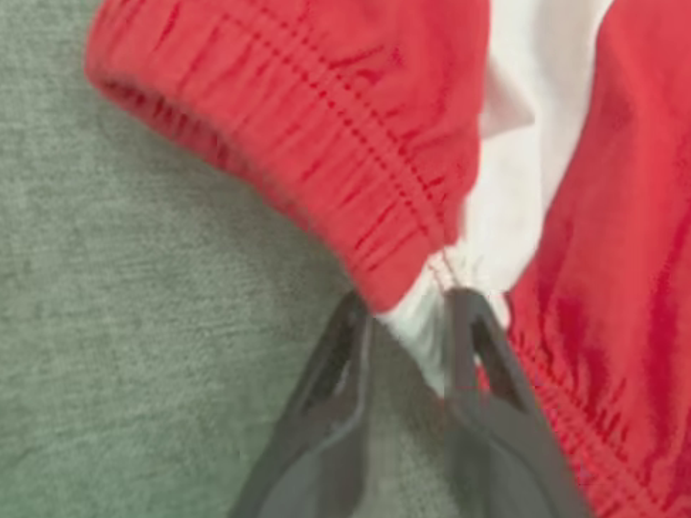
**Question:** Which is farther out, point [596, 172] or point [16, 385]?
1. point [16, 385] 2. point [596, 172]
**Answer:** 2

**Question:** Can you tell how far point [158, 117] is from the camera?
1. 0.114 metres 2. 0.168 metres 3. 0.248 metres 4. 0.366 metres
**Answer:** 1

**Question:** So how far away from us is point [389, 21] in this picture?
1. 0.308 metres 2. 0.214 metres 3. 0.103 metres 4. 0.148 metres
**Answer:** 3

**Question:** Check: point [571, 46] nearer than 0.3 metres to camera?
1. No 2. Yes
**Answer:** 2

**Question:** does point [432, 345] sit further than 0.2 metres away from the lens
1. Yes 2. No
**Answer:** 2

**Question:** Depth reading at point [291, 321]?
1. 0.054 metres 2. 0.118 metres 3. 0.025 metres
**Answer:** 2

